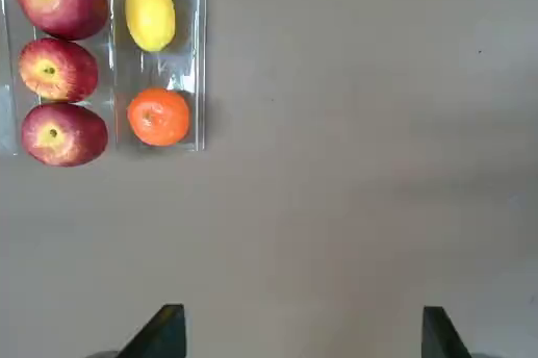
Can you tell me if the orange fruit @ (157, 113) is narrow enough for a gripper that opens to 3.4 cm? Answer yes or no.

No

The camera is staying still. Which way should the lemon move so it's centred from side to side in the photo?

Right

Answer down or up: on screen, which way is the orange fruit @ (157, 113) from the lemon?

Down

